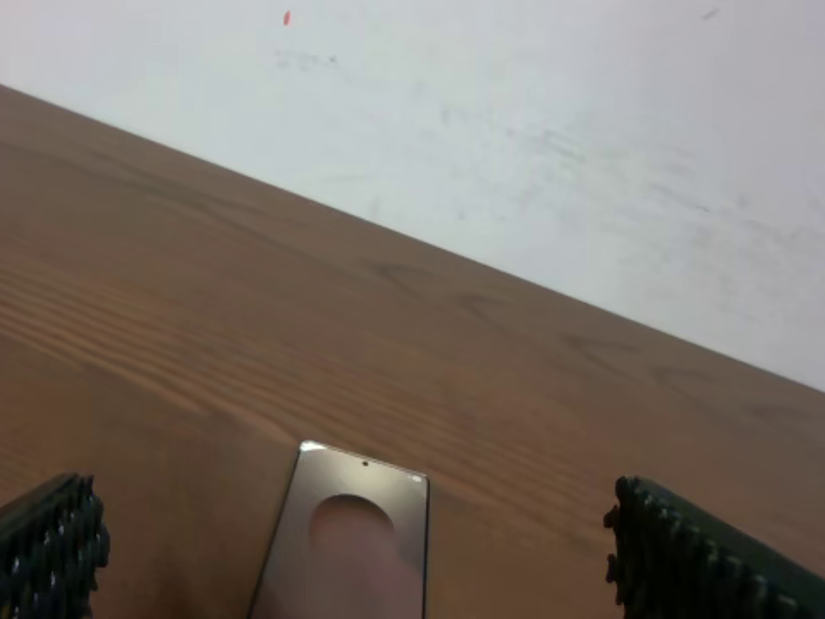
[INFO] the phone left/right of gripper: Left.
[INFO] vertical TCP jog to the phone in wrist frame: Down by 15.5 centimetres.
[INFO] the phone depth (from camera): 26.6 centimetres.
